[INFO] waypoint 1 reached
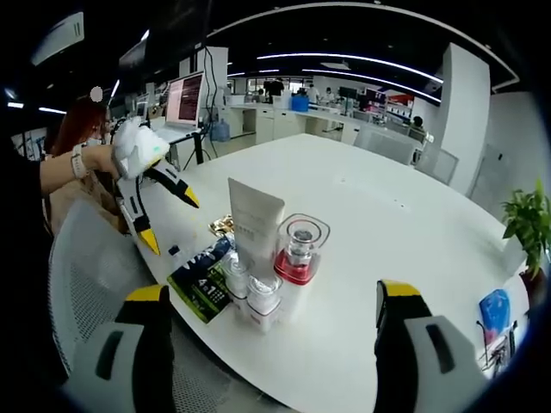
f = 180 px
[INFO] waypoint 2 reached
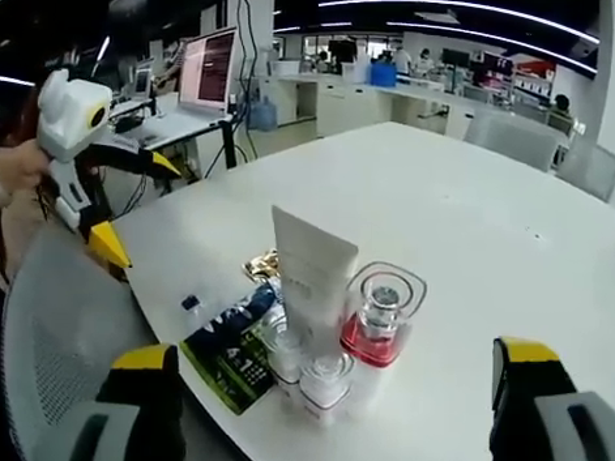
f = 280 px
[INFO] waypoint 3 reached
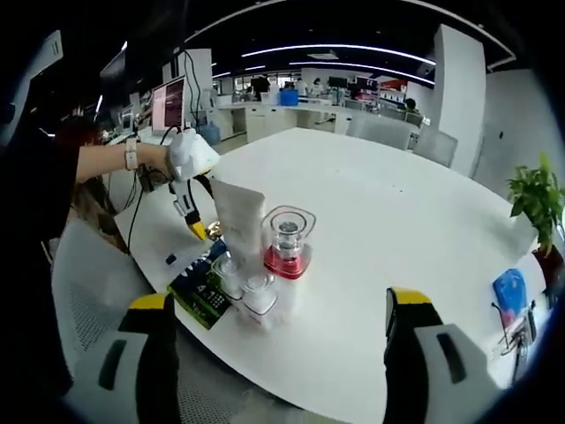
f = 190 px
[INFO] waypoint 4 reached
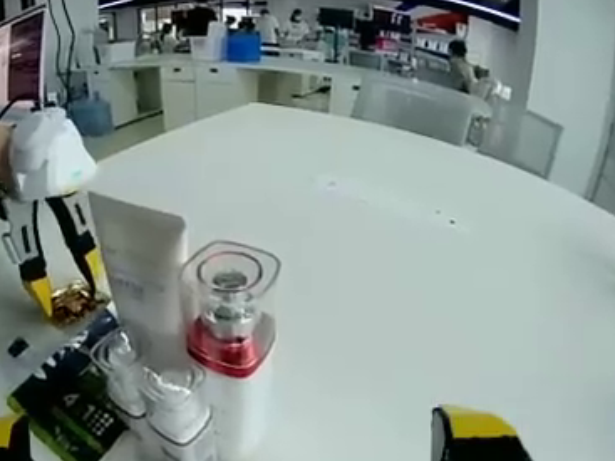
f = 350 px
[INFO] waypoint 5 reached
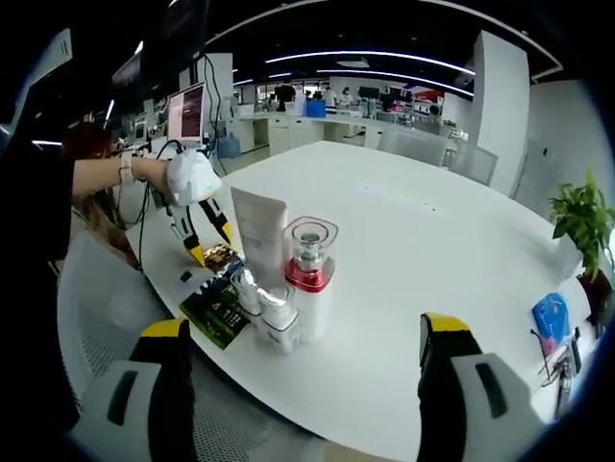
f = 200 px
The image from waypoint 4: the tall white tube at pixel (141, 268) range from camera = 14.8 centimeters
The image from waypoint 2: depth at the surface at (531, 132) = 81.2 centimeters
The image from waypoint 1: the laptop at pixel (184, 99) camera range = 59.6 centimeters
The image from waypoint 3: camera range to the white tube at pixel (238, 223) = 15.8 centimeters
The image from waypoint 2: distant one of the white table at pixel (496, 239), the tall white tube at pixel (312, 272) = The white table
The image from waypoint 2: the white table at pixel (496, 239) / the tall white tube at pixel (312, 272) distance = 43.6 centimeters
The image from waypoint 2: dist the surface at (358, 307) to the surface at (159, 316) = 28.5 centimeters
